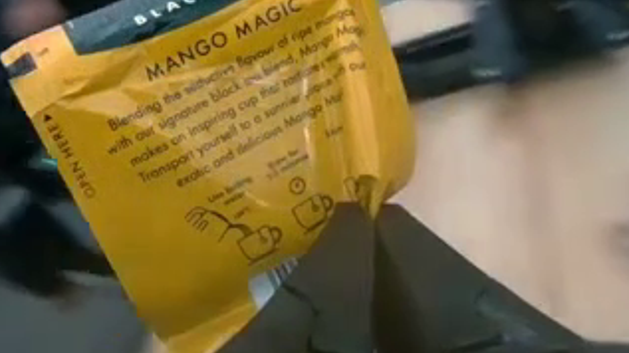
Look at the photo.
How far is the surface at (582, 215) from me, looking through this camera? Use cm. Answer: 44.1 centimeters
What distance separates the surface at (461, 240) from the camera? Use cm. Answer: 47.5 centimeters
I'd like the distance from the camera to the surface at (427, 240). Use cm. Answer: 9.0 centimeters
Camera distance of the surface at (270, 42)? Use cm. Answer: 10.3 centimeters
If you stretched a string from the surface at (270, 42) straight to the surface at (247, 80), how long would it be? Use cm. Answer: 0.7 centimeters
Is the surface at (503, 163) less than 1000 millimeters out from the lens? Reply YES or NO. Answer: YES
